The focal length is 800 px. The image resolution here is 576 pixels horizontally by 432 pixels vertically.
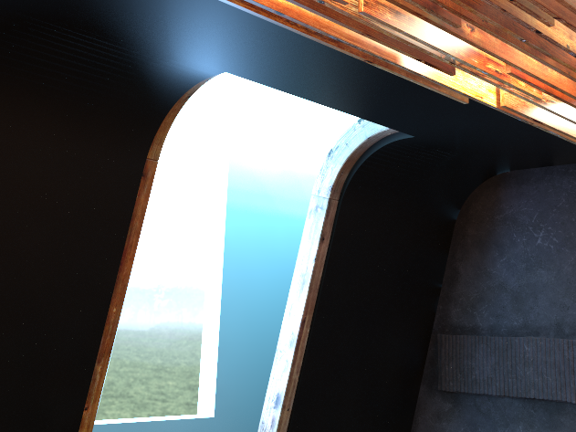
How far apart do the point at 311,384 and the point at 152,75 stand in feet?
9.21

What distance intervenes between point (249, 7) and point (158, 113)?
1570mm

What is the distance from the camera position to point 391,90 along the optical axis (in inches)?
175

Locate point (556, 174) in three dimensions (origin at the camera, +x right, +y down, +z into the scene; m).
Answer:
(2.13, -0.33, 6.39)

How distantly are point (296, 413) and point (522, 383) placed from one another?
5.91ft

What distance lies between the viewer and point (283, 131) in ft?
23.8

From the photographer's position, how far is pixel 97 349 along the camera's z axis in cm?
464

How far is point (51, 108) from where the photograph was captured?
4075 mm

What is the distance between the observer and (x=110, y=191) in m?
4.47

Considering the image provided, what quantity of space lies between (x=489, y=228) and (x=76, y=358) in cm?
366

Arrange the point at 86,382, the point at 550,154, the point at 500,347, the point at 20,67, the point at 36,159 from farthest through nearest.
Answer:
1. the point at 500,347
2. the point at 550,154
3. the point at 86,382
4. the point at 36,159
5. the point at 20,67

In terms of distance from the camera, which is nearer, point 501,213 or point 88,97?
point 88,97

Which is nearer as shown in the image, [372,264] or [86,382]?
[86,382]

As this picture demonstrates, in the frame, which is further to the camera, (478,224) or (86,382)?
(478,224)

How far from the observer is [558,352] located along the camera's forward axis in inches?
245

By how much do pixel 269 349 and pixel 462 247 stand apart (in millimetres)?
1837

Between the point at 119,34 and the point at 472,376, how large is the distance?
14.2 ft

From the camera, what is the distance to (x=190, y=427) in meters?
6.27

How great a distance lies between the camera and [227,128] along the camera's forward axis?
674 cm

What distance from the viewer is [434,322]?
7014 millimetres

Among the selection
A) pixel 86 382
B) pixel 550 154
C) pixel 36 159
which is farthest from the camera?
pixel 550 154

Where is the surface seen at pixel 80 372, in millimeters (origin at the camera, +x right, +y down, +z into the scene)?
(-1150, 854, 4591)

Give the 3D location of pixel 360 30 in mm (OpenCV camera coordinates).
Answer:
(296, -756, 3213)
